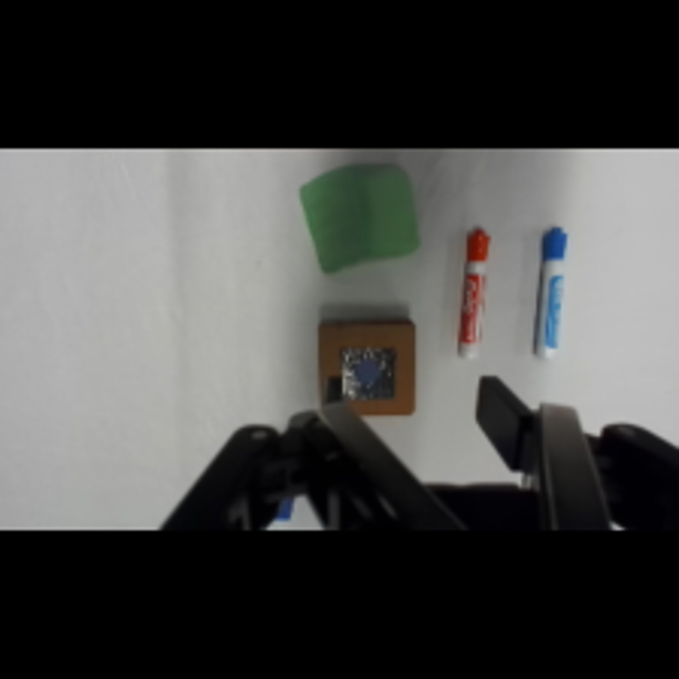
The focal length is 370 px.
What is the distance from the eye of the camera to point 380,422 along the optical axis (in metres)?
0.40

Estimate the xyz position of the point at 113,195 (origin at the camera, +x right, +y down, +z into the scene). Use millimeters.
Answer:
(-220, -144, 355)

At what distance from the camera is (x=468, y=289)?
1.198 feet

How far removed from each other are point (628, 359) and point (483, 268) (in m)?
0.19

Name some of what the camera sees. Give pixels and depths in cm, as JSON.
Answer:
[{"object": "brown block", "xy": [368, 365], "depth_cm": 34.9}, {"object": "red marker", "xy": [474, 292], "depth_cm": 36.4}]

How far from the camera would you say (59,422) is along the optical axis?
391mm

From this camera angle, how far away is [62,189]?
35.3cm

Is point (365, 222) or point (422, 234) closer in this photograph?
point (365, 222)

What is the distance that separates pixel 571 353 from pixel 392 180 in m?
0.26

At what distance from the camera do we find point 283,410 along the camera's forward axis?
39.2 cm

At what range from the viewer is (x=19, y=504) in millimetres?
406

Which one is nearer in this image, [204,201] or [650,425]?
[204,201]

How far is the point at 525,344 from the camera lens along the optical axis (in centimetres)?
38.4

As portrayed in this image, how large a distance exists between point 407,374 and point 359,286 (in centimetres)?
10.1

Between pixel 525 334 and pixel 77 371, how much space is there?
1.540 ft

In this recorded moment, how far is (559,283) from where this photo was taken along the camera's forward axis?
36.3 centimetres

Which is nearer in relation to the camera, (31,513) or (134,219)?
(134,219)

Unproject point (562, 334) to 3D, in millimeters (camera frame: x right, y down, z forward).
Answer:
(231, -10, 383)
